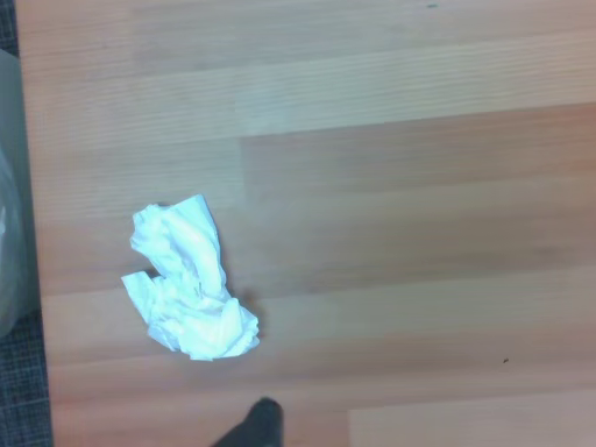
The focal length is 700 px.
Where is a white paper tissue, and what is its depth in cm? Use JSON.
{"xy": [186, 306], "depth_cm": 46.1}
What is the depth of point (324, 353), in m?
0.466
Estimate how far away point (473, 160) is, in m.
0.469
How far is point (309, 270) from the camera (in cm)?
46.8
